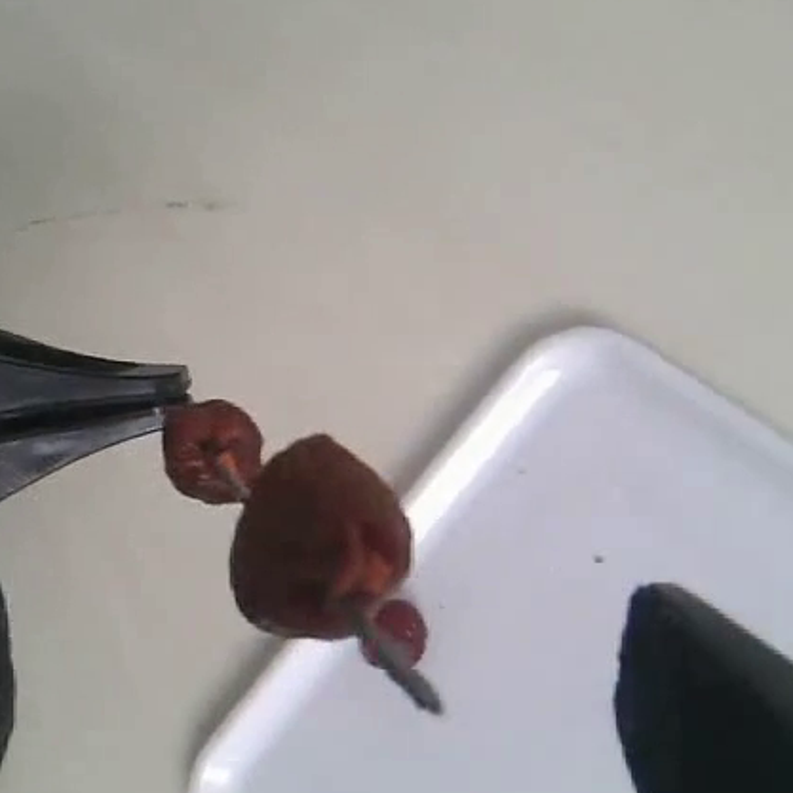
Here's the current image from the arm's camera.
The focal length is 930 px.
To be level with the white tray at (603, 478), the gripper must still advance twenty-one centimetres.
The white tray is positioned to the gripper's right.
